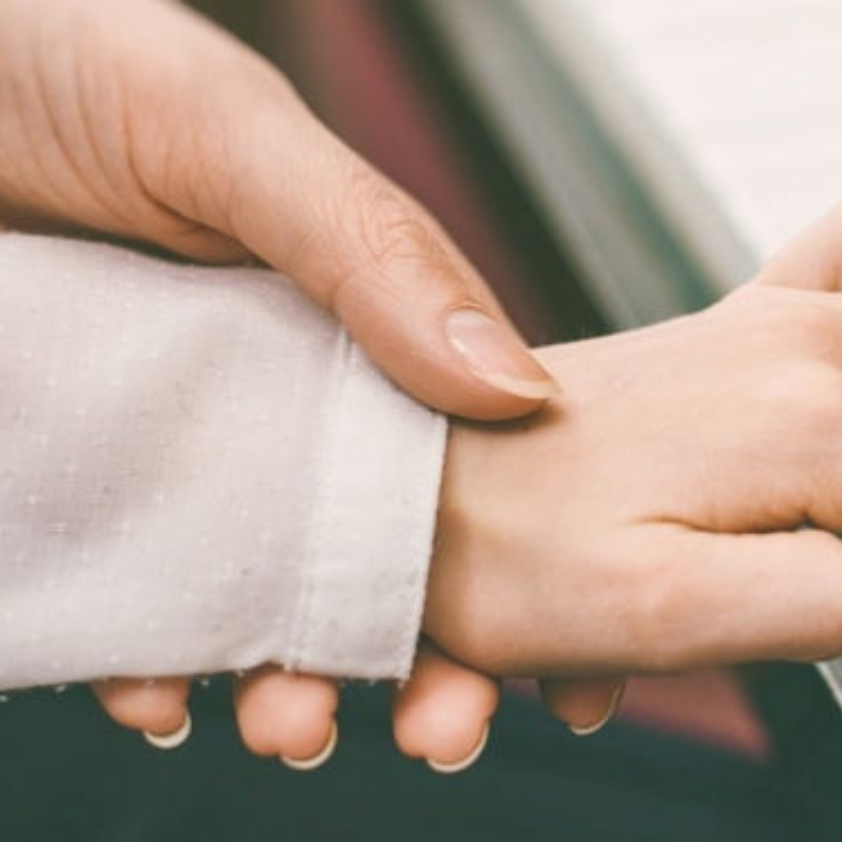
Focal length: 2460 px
The camera sees the shirt cuff at pixel (370, 532) at a depth of 31 centimeters.
